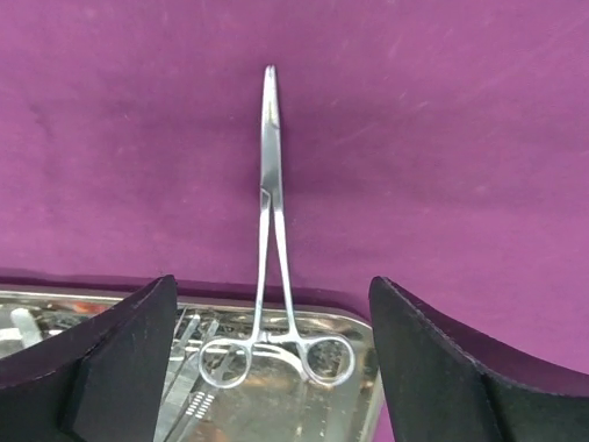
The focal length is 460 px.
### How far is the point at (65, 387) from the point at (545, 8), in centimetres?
16.7

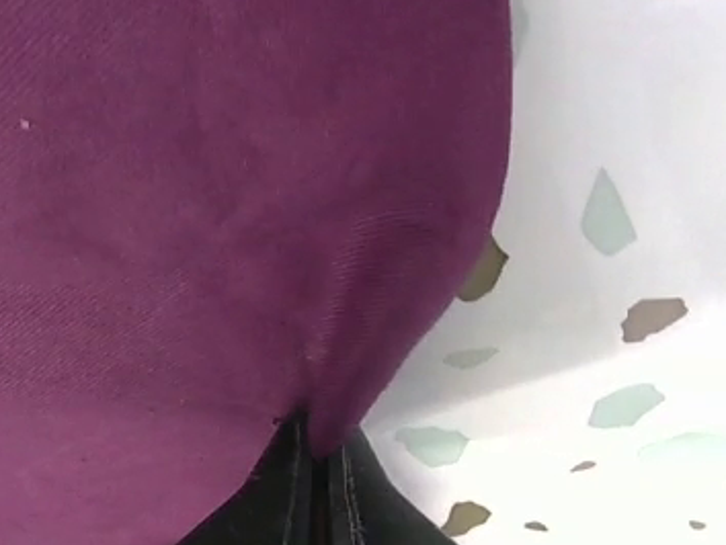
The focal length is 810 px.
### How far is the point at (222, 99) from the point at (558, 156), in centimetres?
4.2

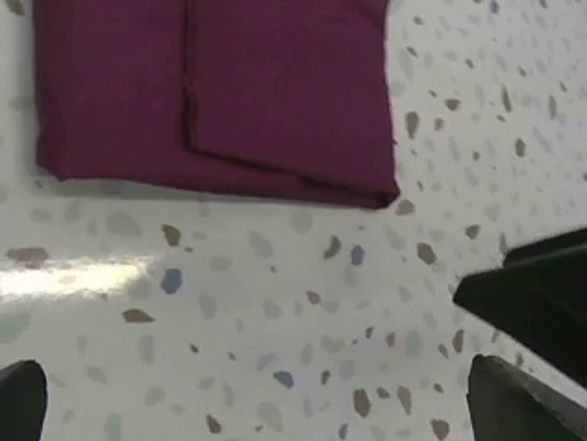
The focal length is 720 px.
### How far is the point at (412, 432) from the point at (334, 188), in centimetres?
17.7

